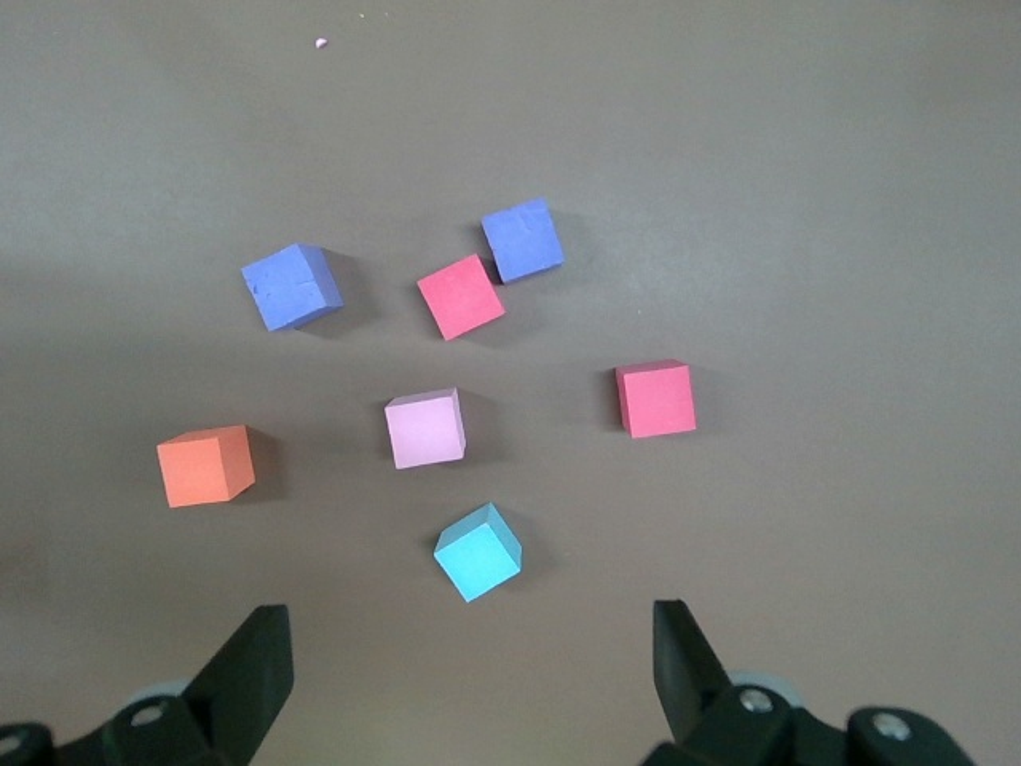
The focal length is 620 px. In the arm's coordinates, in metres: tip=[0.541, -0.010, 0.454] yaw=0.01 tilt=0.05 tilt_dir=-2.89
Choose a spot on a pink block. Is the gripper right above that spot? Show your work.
Pink block: at (658, 402)
Where the gripper would land: (519, 386)
Gap right in the picture ≈ 0.127 m
Gap up in the picture ≈ -0.008 m
Picture right, in the arm's axes = (cos(yaw), sin(yaw)) = (cos(0.01), sin(0.01)) = (1.000, 0.010)
Picture up, in the arm's axes = (-sin(yaw), cos(yaw)) = (-0.010, 1.000)
Move = gap right · picture right + gap up · picture up = 0.127 · (1.000, 0.010) + (-0.008) · (-0.010, 1.000) = (0.127, -0.007) m
New position = tip + move = (0.541, -0.010) + (0.127, -0.007) = (0.668, -0.017) m
Distance to move = √(0.127² + (-0.007)²) = 0.127 m
Lined up (within 0.02 m)? 0.127 ≥ 0.02, so no
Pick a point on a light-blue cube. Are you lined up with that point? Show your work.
Light-blue cube: at (476, 554)
Where the gripper would land: (519, 386)
Gap right in the picture ≈ -0.041 m
Gap up in the picture ≈ -0.154 m
Picture right, in the arm's axes = (cos(yaw), sin(yaw)) = (cos(0.01), sin(0.01)) = (1.000, 0.010)
Picture up, in the arm's axes = (-sin(yaw), cos(yaw)) = (-0.010, 1.000)
Move = gap right · picture right + gap up · picture up = -0.041 · (1.000, 0.010) + (-0.154) · (-0.010, 1.000) = (-0.039, -0.154) m
New position = tip + move = (0.541, -0.010) + (-0.039, -0.154) = (0.502, -0.164) m
Distance to move = √((-0.039)² + (-0.154)²) = 0.159 m
Lined up (within 0.02 m)? 0.159 ≥ 0.02, so no
